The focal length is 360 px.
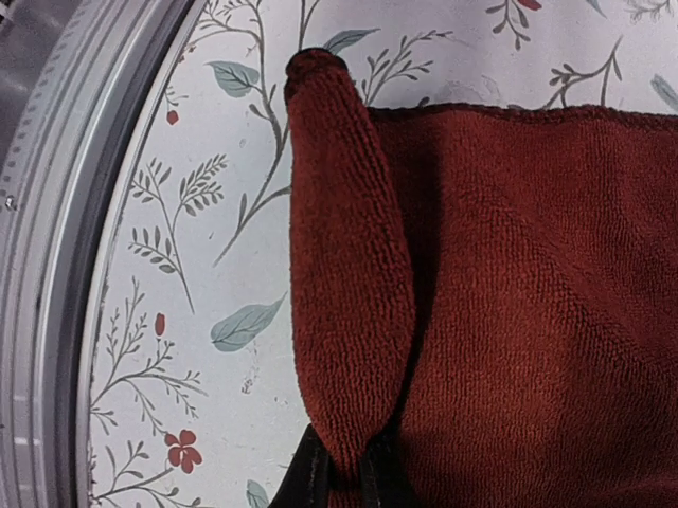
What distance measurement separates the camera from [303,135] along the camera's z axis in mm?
81

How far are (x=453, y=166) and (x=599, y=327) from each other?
0.184 feet

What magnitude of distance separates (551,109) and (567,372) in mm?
76

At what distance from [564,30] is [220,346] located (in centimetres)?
17.1

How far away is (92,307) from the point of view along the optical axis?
13.6 cm

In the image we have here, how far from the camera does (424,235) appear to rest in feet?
0.297

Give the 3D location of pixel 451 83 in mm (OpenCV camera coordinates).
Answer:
(37, -57, 109)

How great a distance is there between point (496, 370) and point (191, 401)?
0.102 m

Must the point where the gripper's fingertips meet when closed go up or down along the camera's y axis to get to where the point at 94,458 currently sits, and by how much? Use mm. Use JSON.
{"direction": "down", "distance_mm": 47}

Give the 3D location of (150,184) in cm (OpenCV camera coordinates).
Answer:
(-7.9, -2.8, 13.5)

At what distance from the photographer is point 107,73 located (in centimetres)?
16.3

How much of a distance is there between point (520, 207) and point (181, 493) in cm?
15.4

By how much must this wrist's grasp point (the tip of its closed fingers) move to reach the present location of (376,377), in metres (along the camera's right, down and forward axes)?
(0.007, -0.024, -0.015)

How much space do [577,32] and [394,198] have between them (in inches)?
4.22

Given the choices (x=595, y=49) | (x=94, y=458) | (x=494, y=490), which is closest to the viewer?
(x=494, y=490)

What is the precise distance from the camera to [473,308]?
0.268 feet

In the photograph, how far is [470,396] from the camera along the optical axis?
0.079 m

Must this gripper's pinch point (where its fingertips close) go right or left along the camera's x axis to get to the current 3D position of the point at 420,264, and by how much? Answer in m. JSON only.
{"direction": "right", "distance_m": 0.019}

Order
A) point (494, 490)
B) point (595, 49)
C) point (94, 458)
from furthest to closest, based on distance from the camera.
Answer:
point (94, 458), point (595, 49), point (494, 490)

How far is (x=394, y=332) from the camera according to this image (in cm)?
7.9

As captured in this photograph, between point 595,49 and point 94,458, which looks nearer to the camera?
point 595,49

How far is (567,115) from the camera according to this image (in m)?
0.088

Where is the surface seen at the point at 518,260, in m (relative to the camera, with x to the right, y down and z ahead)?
(0.042, 0.002, 0.079)

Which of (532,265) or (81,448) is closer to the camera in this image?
(532,265)

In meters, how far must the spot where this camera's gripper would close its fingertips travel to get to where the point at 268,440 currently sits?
0.029

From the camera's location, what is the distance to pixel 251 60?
0.434 feet
